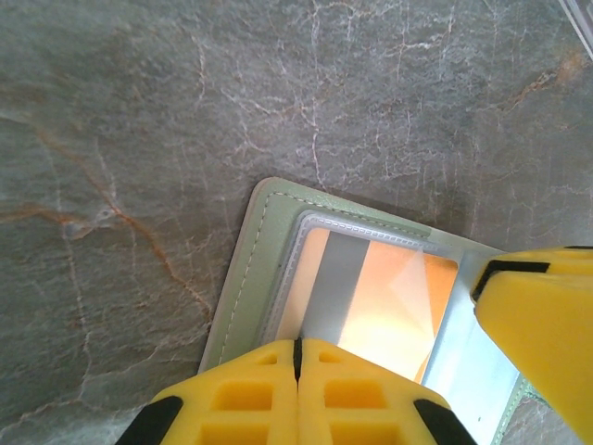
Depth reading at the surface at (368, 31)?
~3 inches
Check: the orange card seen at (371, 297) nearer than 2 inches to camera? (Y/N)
N
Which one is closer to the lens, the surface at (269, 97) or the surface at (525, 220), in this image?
the surface at (269, 97)
